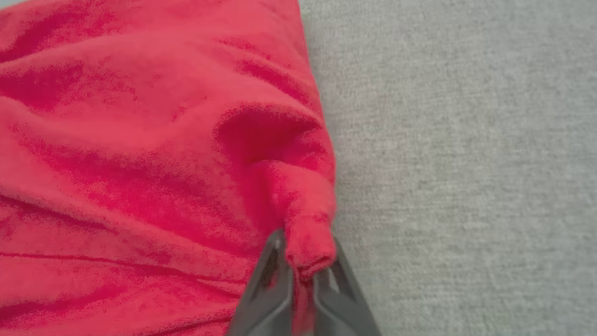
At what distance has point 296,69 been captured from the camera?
139mm

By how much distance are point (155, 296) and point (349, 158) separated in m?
0.077

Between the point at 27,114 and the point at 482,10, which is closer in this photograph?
the point at 27,114

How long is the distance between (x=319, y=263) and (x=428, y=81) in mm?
100

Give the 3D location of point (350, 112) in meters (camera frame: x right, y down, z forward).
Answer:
(0.020, -0.021, 0.155)

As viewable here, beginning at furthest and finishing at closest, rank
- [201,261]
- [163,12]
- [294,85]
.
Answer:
[163,12], [294,85], [201,261]

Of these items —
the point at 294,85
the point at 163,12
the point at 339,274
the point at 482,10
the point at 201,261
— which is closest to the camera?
the point at 339,274

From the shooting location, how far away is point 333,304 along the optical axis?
0.245ft

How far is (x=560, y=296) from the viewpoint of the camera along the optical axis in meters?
0.097

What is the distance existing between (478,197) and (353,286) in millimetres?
61

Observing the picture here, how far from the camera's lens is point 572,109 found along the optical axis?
0.135 metres

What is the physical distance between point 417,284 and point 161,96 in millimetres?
94

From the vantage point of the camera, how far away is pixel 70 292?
109 mm

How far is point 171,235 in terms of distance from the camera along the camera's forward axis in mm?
112

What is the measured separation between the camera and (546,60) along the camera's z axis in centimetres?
15.4

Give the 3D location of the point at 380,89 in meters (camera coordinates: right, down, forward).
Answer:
(0.032, -0.030, 0.160)

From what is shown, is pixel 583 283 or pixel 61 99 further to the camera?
pixel 61 99

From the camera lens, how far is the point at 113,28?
0.530 feet

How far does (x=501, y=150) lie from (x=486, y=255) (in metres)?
0.039

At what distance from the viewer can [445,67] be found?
162 millimetres

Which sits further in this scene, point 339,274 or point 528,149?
point 528,149

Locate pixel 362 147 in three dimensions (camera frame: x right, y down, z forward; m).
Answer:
(0.022, -0.007, 0.142)

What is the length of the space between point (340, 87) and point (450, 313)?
0.324 ft
